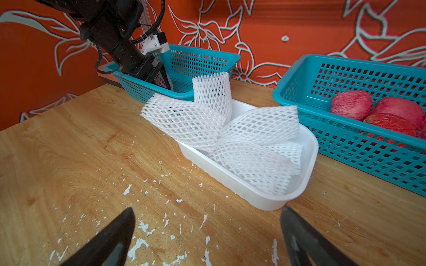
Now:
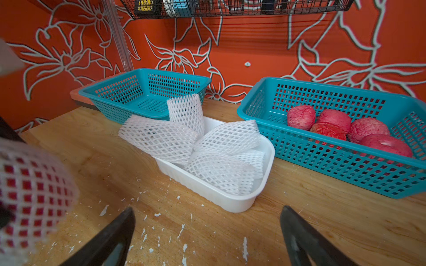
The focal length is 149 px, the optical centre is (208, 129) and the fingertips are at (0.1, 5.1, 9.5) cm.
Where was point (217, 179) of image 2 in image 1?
[247, 173]
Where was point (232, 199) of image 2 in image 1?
[264, 197]
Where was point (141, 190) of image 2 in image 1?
[163, 173]
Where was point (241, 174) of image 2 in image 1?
[277, 169]
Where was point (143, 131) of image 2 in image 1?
[167, 112]
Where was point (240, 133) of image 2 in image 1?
[276, 120]
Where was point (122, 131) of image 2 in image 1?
[145, 111]
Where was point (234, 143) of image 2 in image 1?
[268, 132]
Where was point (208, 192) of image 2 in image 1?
[234, 184]
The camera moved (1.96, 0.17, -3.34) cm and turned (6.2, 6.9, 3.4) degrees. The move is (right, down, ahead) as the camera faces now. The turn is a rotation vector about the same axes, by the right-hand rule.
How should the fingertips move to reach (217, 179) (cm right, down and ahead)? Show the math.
In image 1: (247, 173)
Lens distortion: small
With the camera's turn undone = (247, 173) rotated by (-6.2, -6.9, -3.4) degrees = (232, 188)
Parallax in x = 232 - 217 = 15 px
Pixels from centre = 232 - 208 = 24 px
Depth = (focal length * move right - pixels from centre * move ahead) / parallax = (149 * 1.96 - 24 * (-3.34)) / 15 = (292.04 - (-80.16)) / 15 = 372.2 / 15 = 24.8 cm
Right of the camera: about 1.6 cm
Down from the camera: about 7.8 cm
From the fingertips = (right, down, depth) - fingertips = (1.6, 7.8, 24.8) - (0.1, 5.1, 9.5) = (1.5, 2.7, 15.3) cm
Between the fingers? no
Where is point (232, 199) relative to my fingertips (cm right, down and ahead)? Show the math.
In image 1: (264, 197)
Lens distortion: small
With the camera's turn undone = (264, 197) rotated by (-6.2, -6.9, -3.4) degrees = (251, 211)
Parallax in x = 251 - 232 = 19 px
Pixels from centre = 251 - 208 = 43 px
Depth = (focal length * move right - pixels from centre * move ahead) / parallax = (149 * 1.96 - 43 * (-3.34)) / 19 = (292.04 - (-143.62)) / 19 = 435.66 / 19 = 22.9 cm
Right of the camera: about 3.8 cm
Down from the camera: about 10.0 cm
From the fingertips = (right, down, depth) - fingertips = (3.8, 10.0, 22.9) - (0.1, 5.1, 9.5) = (3.7, 4.9, 13.4) cm
Between the fingers? no
